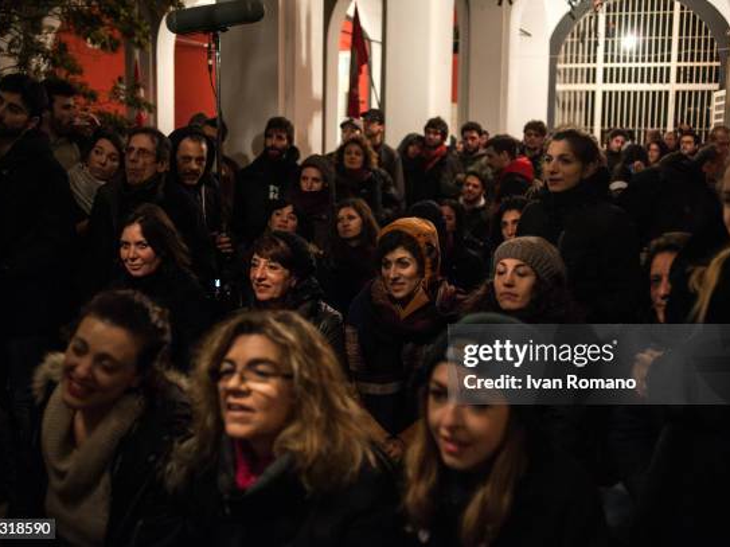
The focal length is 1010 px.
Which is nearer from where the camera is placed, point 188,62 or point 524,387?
point 524,387

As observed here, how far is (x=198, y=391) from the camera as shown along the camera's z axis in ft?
8.33

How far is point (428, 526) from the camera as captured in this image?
218cm

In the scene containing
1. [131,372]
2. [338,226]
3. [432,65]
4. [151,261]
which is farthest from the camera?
[432,65]

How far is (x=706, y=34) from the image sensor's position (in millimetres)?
23525

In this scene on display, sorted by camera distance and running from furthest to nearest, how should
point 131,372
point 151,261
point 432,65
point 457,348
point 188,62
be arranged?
1. point 188,62
2. point 432,65
3. point 151,261
4. point 131,372
5. point 457,348

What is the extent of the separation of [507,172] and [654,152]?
17.2 ft

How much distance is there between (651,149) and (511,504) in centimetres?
1035

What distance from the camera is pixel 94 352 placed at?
2.68m

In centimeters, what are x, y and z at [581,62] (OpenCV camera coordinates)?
(521, -508, 2421)

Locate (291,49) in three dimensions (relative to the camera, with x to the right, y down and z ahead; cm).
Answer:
(-62, -190, 852)

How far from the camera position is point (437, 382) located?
7.46ft

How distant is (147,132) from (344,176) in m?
2.20

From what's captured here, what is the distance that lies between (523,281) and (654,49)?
71.9 feet

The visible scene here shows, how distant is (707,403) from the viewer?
2245 mm

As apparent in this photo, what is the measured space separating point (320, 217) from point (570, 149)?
2135 mm

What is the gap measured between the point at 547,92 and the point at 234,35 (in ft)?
52.8

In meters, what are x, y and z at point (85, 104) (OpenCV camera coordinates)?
(-1.99, -1.21, 7.19)

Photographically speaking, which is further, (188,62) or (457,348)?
(188,62)

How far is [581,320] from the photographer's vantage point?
135 inches

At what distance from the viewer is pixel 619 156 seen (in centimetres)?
1279

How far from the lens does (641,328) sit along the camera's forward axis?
327 cm

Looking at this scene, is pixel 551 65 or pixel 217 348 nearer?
pixel 217 348
